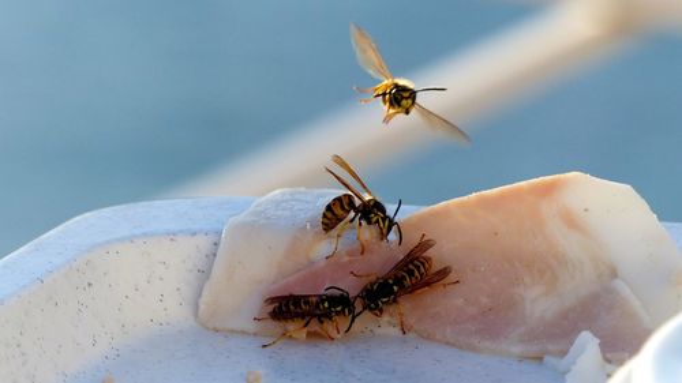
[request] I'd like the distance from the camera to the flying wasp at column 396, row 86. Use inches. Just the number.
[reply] 13.3
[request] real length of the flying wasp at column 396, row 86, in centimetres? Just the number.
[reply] 2.4
